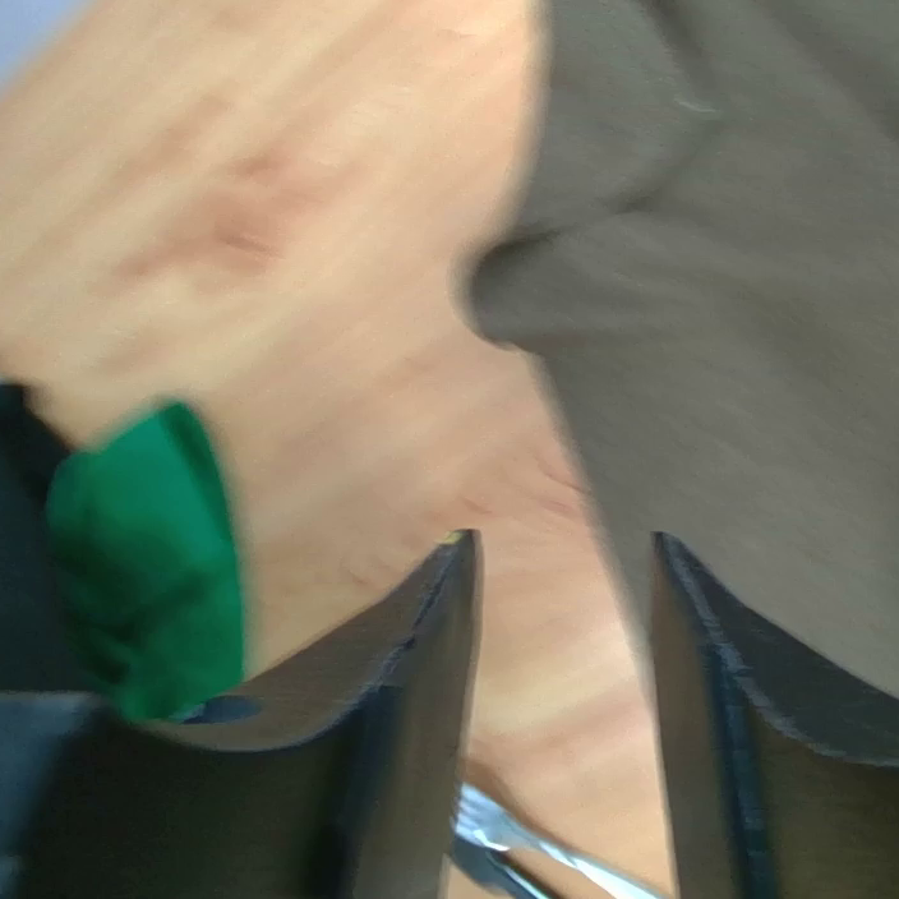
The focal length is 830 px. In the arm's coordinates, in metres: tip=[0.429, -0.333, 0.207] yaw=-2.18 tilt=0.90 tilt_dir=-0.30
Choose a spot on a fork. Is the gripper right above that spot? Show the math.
Fork: at (485, 824)
Where the gripper would land: (739, 481)
Gap right in the image ≈ -0.109 m
Gap up in the image ≈ -0.159 m
Image right, in the arm's axes = (cos(yaw), sin(yaw)) = (cos(-2.18), sin(-2.18)) = (-0.572, -0.820)
Image up, in the arm's axes = (-sin(yaw), cos(yaw)) = (0.820, -0.572)
Move = gap right × image right + gap up × image up = -0.109 × (-0.572, -0.820) + (-0.159) × (0.820, -0.572) = (-0.068, 0.180) m
New position = tip + move = (0.429, -0.333) + (-0.068, 0.180) = (0.361, -0.153) m
Distance to move = √((-0.068)² + 0.180²) = 0.192 m
Lined up (within 0.02 m)? 0.192 ≥ 0.02, so no
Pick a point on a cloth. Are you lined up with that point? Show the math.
Cloth: at (139, 524)
Where the gripper would land: (739, 481)
Gap right in the image ≈ -0.287 m
Gap up in the image ≈ -0.031 m
Image right, in the arm's axes = (cos(yaw), sin(yaw)) = (cos(-2.18), sin(-2.18)) = (-0.572, -0.820)
Image up, in the arm's axes = (-sin(yaw), cos(yaw)) = (0.820, -0.572)
Move = gap right × image right + gap up × image up = -0.287 × (-0.572, -0.820) + (-0.031) × (0.820, -0.572) = (0.139, 0.253) m
New position = tip + move = (0.429, -0.333) + (0.139, 0.253) = (0.568, -0.080) m
Distance to move = √(0.139² + 0.253²) = 0.289 m
Lined up (within 0.02 m)? 0.289 ≥ 0.02, so no
